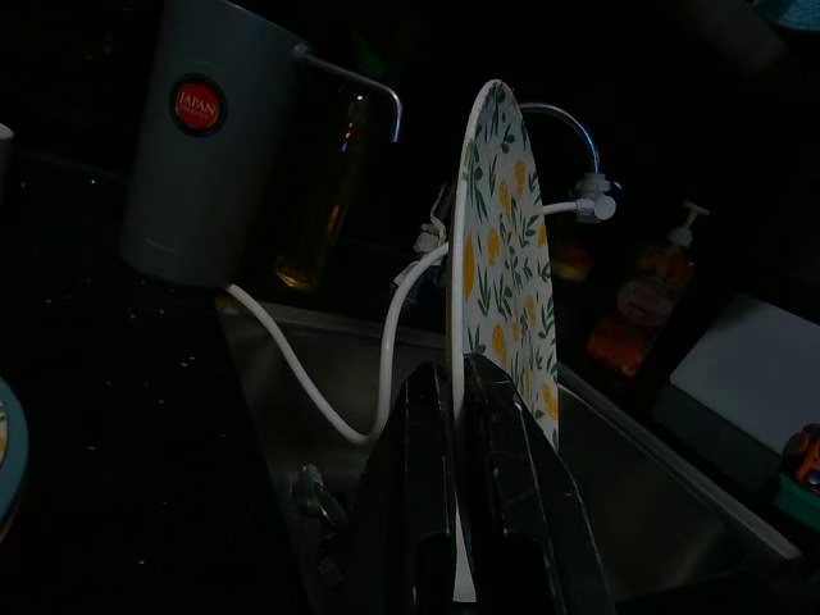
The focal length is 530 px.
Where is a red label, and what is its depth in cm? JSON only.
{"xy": [197, 108], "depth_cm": 42.2}
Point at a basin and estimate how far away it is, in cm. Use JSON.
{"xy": [650, 515], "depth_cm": 62.9}
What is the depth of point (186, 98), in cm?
41.9
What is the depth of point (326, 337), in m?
0.588
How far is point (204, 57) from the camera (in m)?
0.411
